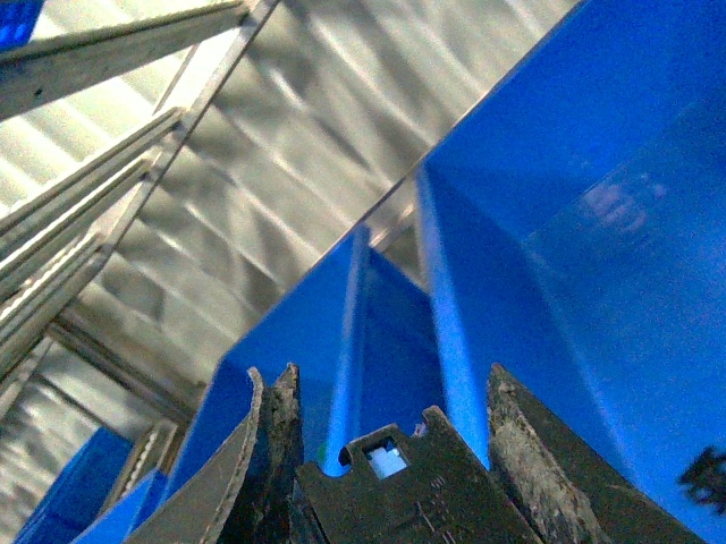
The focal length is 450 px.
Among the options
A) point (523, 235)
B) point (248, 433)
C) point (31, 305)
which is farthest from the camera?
point (31, 305)

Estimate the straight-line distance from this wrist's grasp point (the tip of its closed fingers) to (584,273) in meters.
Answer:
0.434

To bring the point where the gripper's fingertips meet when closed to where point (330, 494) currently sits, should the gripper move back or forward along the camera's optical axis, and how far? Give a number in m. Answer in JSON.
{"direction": "back", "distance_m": 0.025}

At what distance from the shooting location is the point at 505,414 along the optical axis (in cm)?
8.6

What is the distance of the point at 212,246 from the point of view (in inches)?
42.14

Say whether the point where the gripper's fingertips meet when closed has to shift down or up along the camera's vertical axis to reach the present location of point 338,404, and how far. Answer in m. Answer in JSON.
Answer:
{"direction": "down", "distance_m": 0.077}

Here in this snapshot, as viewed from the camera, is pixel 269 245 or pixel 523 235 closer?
pixel 523 235

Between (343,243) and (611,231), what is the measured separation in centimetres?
31.5

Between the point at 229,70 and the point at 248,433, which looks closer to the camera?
the point at 248,433

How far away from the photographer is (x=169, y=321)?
1138mm

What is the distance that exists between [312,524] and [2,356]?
3.113ft

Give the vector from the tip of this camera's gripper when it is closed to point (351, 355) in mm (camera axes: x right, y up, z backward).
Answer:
(-19, -47, -301)

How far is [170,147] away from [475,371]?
887 mm

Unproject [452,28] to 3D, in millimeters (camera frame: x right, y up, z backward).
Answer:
(175, 491, -886)

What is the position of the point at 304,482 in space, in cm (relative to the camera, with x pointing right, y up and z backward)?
(-1.0, -3.6, -7.8)

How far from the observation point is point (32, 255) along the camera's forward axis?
64.5 centimetres

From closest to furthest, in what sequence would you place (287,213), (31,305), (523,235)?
(523,235) → (31,305) → (287,213)

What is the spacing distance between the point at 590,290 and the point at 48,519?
1174 millimetres

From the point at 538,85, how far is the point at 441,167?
13.2cm

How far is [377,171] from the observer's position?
1006 millimetres

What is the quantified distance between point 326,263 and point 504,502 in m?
0.552

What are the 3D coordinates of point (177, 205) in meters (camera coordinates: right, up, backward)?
(-0.425, 0.163, -1.030)

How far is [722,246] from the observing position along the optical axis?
15.10 inches

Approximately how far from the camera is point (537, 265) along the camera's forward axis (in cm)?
52.6

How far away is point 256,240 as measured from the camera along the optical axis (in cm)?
106.8

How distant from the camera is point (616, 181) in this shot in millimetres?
504

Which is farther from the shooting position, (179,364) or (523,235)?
(179,364)
